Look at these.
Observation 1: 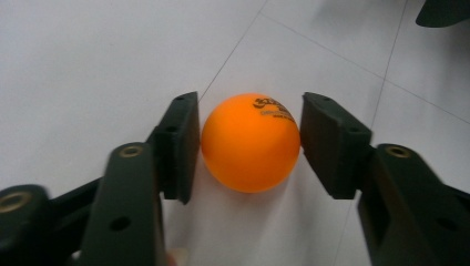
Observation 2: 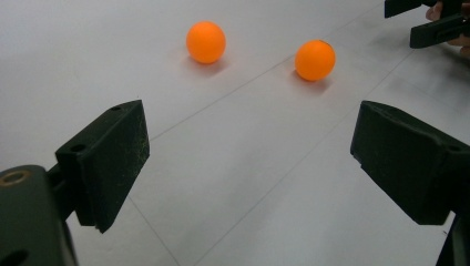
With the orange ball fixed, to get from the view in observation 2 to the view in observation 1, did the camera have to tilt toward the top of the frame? yes
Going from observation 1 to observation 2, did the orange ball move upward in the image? yes
